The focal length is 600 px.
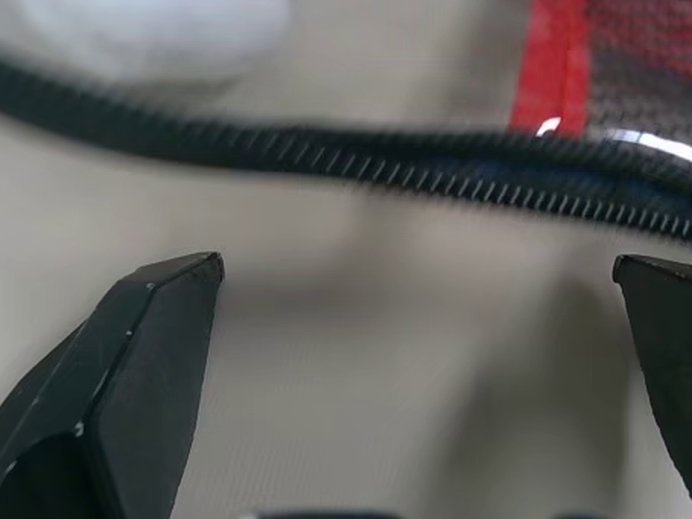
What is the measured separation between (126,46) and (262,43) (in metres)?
0.025

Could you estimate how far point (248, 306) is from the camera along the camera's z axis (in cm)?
10.4

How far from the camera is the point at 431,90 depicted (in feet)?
0.441

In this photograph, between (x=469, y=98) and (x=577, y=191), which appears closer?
(x=577, y=191)

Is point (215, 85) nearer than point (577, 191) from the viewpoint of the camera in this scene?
No

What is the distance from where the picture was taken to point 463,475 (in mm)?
95

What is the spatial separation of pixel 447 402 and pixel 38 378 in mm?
61

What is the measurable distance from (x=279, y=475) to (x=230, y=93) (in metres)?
0.076

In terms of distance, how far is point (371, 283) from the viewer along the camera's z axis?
0.108m

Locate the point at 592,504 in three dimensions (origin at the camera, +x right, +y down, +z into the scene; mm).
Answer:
(38, 38, 93)

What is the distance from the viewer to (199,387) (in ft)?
0.305

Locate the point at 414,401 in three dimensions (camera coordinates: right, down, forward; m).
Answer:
(0.011, 0.023, 0.100)

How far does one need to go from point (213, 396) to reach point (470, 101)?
83mm

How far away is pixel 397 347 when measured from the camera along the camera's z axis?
10.3 centimetres

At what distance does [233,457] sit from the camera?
9.4 centimetres

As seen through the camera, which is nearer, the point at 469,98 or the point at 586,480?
the point at 586,480

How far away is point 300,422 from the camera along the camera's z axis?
9.7 centimetres

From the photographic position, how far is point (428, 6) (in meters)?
0.151

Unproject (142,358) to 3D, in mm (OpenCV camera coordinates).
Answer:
(-23, 11, 70)

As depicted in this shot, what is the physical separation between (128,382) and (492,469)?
0.058 meters
